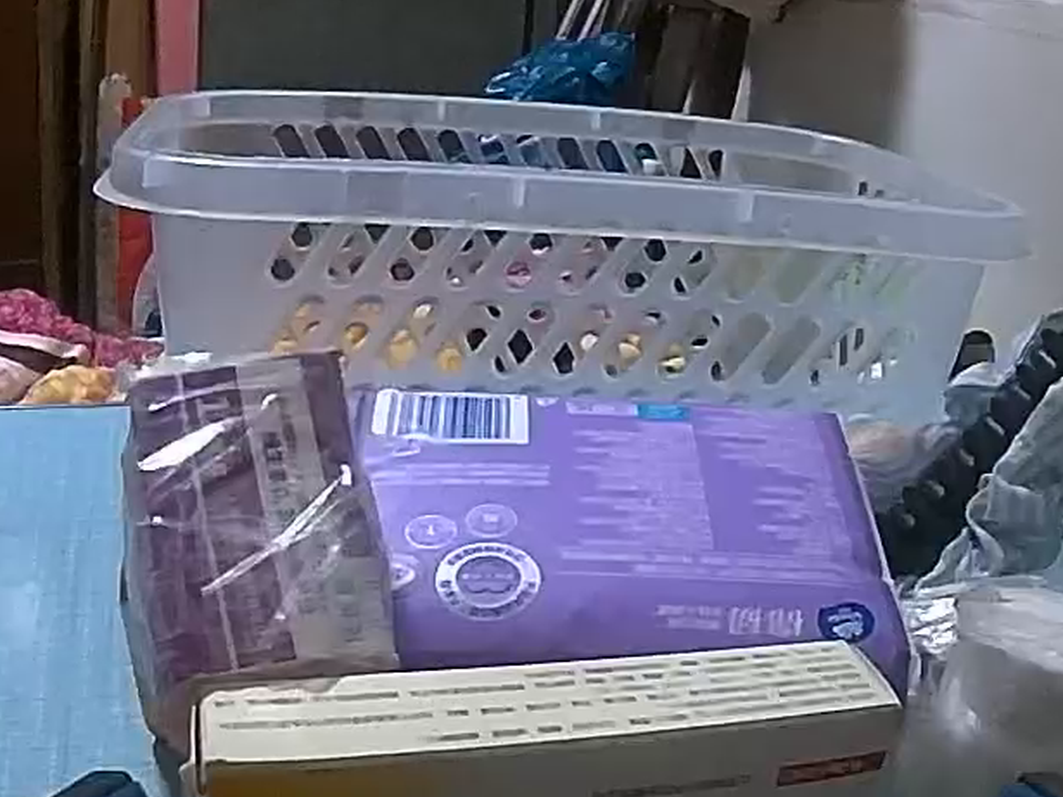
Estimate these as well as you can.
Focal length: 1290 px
If you nudge a selection box from the white bottle at (991, 735) to the dark purple wrapped packet at (254, 533) on this image using arrow keys, do you press right or left? -> left
Pick the item nearer the photo's right edge: the white bottle at (991, 735) or the purple pack? -> the white bottle
With left and right reversed by mistake, which of the dark purple wrapped packet at (254, 533) or the purple pack would be picked as 'the one on the right'? -> the dark purple wrapped packet
Sorting by position in the frame with the lowest in the image listed first, which of the purple pack or the white bottle at (991, 735) comes first? -> the white bottle
